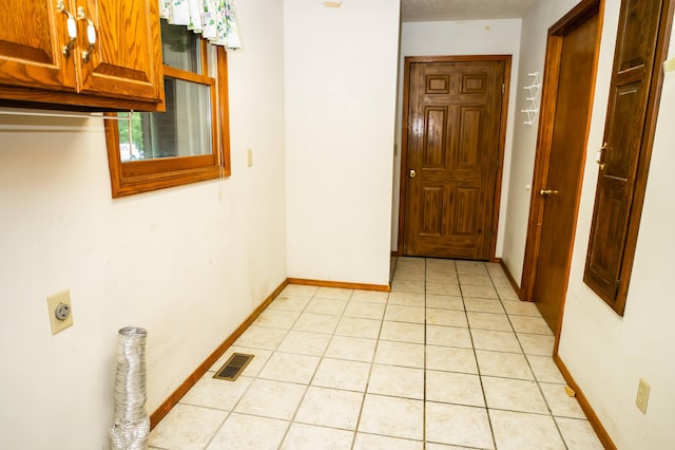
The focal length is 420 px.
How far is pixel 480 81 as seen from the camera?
4195 mm

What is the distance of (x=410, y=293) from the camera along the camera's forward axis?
3615 mm

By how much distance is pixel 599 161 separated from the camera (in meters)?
2.00

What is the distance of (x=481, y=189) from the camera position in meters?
4.43

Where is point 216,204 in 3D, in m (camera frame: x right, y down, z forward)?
(-0.70, -0.12, 2.41)

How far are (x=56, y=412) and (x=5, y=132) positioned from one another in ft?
2.99

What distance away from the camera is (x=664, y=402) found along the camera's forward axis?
141 centimetres

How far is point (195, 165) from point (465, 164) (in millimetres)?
3045

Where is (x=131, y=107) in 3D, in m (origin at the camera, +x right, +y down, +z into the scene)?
(-0.61, -0.35, 1.23)

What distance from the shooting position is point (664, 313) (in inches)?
56.0

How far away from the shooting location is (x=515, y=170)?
13.3 ft

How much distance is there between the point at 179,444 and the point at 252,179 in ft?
5.48

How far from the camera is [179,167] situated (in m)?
2.08

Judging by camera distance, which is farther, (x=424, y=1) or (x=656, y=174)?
(x=424, y=1)

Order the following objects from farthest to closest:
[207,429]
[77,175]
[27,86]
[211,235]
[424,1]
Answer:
1. [424,1]
2. [211,235]
3. [207,429]
4. [77,175]
5. [27,86]

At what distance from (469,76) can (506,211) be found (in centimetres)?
143

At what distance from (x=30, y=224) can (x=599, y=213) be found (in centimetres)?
227

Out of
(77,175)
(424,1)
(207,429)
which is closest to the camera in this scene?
(77,175)

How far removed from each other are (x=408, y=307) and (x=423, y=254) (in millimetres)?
1483

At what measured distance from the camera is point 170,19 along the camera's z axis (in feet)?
5.86

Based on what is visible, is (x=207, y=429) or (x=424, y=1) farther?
(x=424, y=1)

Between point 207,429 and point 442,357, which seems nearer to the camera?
point 207,429

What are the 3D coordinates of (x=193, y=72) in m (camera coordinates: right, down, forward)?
(-0.76, -0.81, 2.21)
